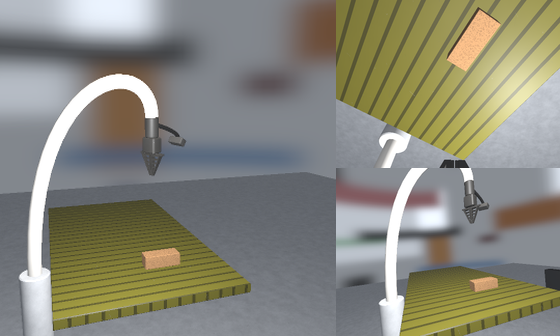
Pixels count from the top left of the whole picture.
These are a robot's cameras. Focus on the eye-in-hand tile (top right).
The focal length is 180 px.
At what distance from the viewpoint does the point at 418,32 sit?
0.392 metres

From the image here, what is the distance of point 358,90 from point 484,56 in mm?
347

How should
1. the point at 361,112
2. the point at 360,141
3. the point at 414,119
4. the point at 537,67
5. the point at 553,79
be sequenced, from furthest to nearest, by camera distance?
the point at 360,141 > the point at 361,112 > the point at 553,79 > the point at 414,119 > the point at 537,67

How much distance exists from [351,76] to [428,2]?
10.98 inches

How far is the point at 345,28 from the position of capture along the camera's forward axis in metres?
0.401

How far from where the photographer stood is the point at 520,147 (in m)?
1.539

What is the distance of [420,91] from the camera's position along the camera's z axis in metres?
0.467

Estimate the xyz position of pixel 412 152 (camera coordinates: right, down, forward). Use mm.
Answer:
(-346, 660, 1691)

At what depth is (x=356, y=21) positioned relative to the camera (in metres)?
0.392

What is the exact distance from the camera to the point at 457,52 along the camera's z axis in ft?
1.196

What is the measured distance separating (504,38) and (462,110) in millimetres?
216

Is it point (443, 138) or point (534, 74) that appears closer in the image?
point (534, 74)

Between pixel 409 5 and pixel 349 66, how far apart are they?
223 millimetres

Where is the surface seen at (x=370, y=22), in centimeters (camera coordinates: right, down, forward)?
(-17.2, -13.6, 39.0)

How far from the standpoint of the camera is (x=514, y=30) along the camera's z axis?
14.70 inches

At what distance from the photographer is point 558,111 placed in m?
1.326

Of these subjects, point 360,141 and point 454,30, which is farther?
point 360,141
